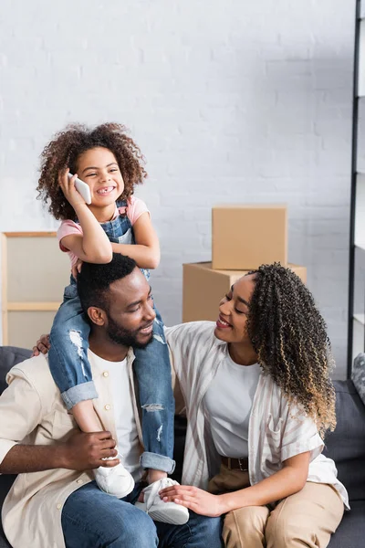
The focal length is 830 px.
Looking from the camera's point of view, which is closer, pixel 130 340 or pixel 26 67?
pixel 130 340

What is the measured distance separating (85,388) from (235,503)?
47 cm

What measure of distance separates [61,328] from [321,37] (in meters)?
2.90

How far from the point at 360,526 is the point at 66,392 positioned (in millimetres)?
853

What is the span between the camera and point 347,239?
181 inches

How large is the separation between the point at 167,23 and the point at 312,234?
4.55 ft

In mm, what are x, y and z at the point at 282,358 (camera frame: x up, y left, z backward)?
(-216, -255, -2115)

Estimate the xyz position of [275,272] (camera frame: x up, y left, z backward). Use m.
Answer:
(0.00, -0.24, -2.18)

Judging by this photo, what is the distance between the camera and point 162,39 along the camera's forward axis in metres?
4.43

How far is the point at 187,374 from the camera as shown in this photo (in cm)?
230

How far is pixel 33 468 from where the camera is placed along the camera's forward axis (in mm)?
2061

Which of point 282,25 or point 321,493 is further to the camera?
point 282,25

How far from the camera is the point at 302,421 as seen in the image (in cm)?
211

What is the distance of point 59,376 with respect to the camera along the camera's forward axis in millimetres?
2123

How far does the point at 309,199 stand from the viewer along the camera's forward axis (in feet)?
15.0

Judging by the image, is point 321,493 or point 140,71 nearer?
point 321,493

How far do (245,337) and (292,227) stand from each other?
250cm

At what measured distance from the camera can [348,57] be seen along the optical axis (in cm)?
451

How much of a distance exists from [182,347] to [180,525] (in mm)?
495

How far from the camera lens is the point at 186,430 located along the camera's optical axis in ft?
7.75

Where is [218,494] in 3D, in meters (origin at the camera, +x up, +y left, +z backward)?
(-0.59, -0.10, -2.21)
